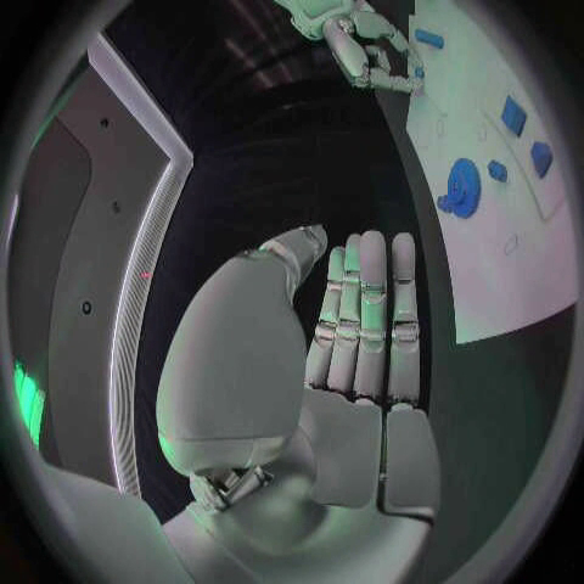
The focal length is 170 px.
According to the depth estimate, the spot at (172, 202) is 126.2 centimeters from the camera.
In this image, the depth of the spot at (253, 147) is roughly 112.2 centimeters.
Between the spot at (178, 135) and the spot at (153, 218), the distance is 79.8 centimeters.
